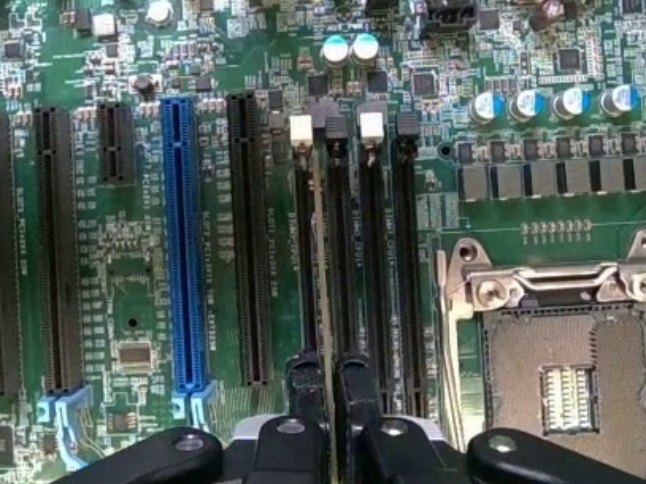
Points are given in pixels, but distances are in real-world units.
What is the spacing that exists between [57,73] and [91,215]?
4.7cm

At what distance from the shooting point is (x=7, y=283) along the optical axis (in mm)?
193

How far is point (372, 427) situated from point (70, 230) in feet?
0.404

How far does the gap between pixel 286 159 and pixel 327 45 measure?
0.037 m

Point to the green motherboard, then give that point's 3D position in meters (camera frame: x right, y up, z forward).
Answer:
[123, 262], at (-0.064, -0.007, 0.197)

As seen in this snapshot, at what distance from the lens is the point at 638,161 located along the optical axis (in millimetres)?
194

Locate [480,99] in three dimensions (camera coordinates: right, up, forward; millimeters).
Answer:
(47, 44, 191)

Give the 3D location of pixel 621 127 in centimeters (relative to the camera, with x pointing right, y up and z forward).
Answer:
(9.3, 3.6, 19.9)

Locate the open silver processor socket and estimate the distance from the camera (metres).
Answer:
[561,364], 0.199 metres

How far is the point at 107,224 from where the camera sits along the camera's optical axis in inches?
7.74

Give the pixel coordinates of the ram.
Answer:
(323, 262)

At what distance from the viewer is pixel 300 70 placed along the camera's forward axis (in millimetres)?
196

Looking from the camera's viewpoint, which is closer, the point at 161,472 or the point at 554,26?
the point at 161,472

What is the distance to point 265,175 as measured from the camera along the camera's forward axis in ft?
0.646

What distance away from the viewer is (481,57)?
0.197m

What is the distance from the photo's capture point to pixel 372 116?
17.9 cm

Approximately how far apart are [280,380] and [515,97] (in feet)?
0.375

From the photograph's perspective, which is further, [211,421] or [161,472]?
[211,421]

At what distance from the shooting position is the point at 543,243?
200mm
